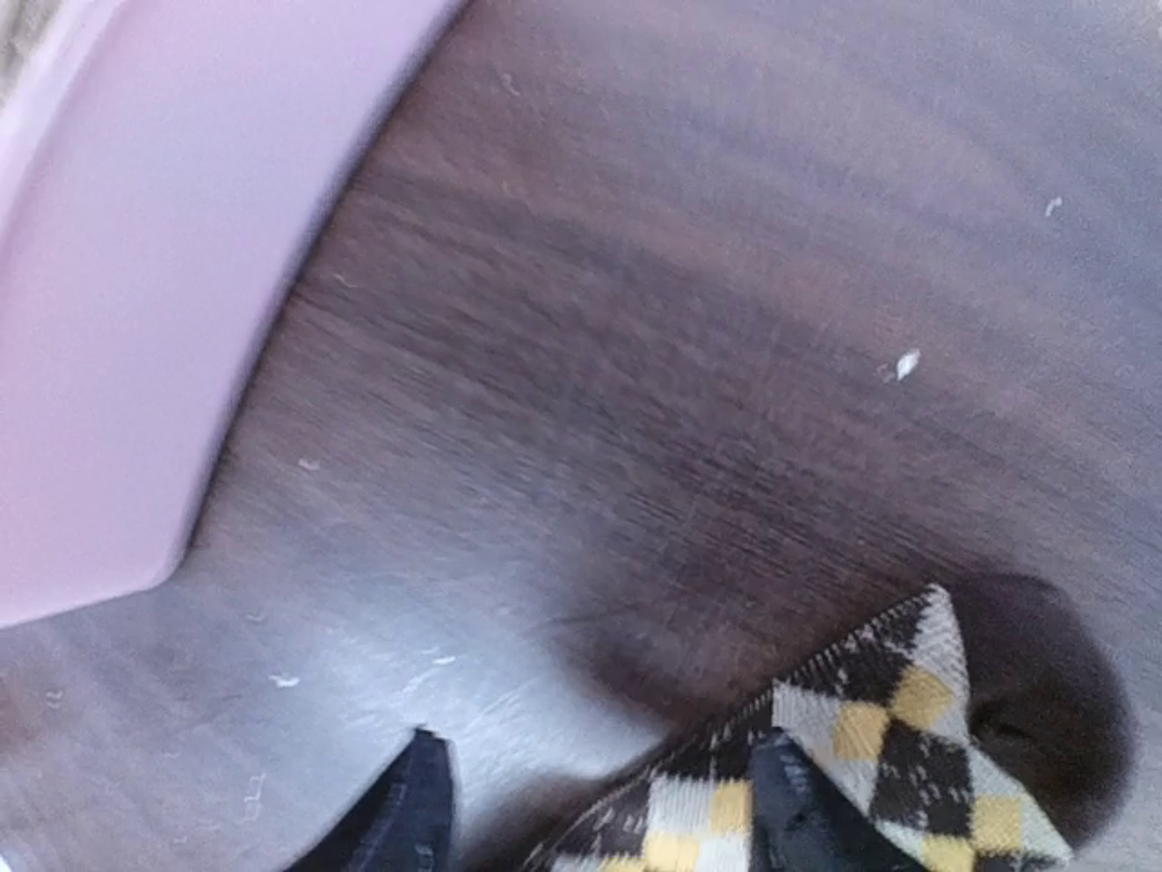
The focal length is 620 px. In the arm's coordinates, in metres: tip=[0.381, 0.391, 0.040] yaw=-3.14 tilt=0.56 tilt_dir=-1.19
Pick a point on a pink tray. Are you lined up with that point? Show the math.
Pink tray: pixel (184, 137)
Spot straight below the gripper: (625, 715)
Offset right in the picture: about -0.071 m
Offset up in the picture: about 0.110 m
Picture right, in the arm's axes = (cos(yaw), sin(yaw)) = (cos(-3.14), sin(-3.14)) = (-1.000, -0.002)
Picture up, in the arm's axes = (-sin(yaw), cos(yaw)) = (0.002, -1.000)
Move = offset right * picture right + offset up * picture up = -0.071 * (-1.000, -0.002) + 0.110 * (0.002, -1.000) = (0.071, -0.110) m
New position = tip + move = (0.381, 0.391) + (0.071, -0.110) = (0.452, 0.281) m
Length of the move = sqrt(0.071^2 + (-0.110)^2) = 0.131 m
Lined up (within 0.02 m)? 0.131 >= 0.02, so no
